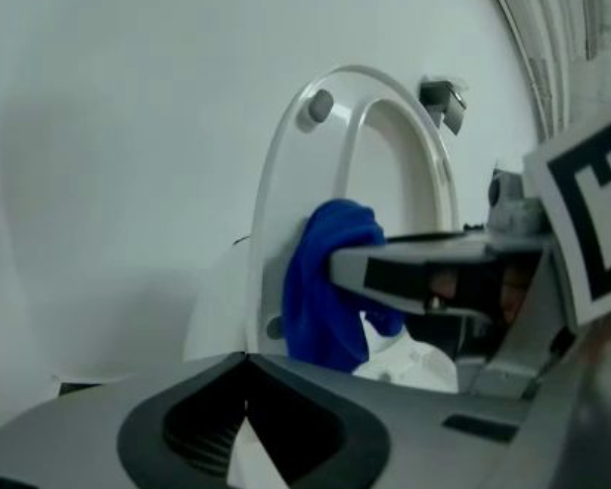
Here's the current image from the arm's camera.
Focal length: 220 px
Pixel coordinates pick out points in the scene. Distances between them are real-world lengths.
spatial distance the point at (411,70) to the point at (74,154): 93.7 centimetres
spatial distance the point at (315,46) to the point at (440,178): 39.9 centimetres
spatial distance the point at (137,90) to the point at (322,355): 46.8 centimetres
